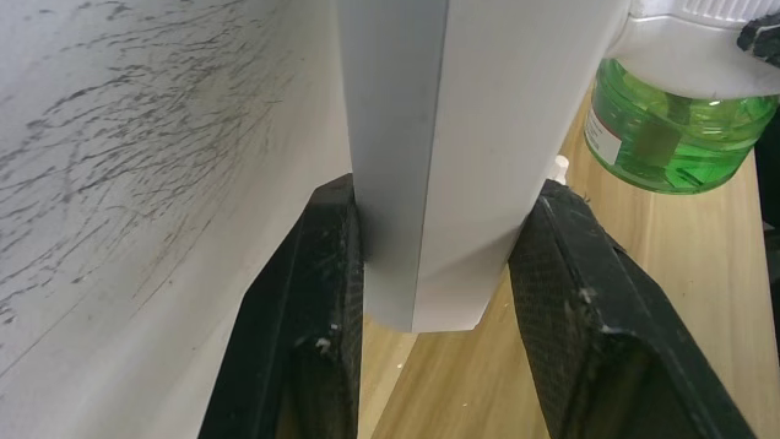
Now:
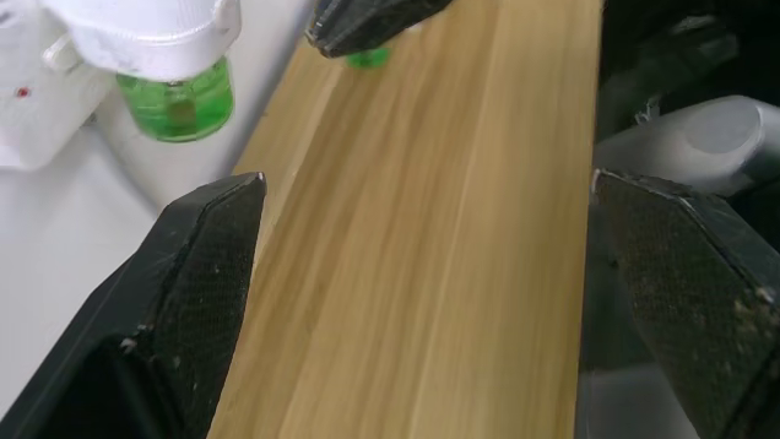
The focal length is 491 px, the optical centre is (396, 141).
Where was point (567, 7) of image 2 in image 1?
[729, 217]
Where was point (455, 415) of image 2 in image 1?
out of view
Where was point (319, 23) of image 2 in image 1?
moved
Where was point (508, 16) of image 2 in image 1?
[661, 211]
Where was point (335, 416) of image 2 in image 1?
out of view
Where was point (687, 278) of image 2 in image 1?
on the gripper
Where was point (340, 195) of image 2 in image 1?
[454, 421]
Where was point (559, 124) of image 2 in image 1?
[743, 382]
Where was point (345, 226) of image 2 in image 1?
out of view
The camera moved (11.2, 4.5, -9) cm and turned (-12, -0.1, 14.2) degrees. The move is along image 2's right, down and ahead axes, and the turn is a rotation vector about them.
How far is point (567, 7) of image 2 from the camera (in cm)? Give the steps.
In image 1: (729, 217)
Lens distortion: small
Without the rotation = (729, 217) rotated by (12, 0.1, -14.2) degrees = (728, 30)
Disparity in x = 728 - 567 = 161 px
Pixels from centre = 728 - 396 = 332 px
Depth = (focal length * move right - pixels from centre * move ahead) / disparity = (491 * 11.2 - 332 * (-9)) / 161 = (5499.2 - (-2988)) / 161 = 8487.2 / 161 = 52.7 cm
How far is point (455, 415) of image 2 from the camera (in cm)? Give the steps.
In image 1: out of view, so can't triangulate
Depth by eye: about 31.3 cm
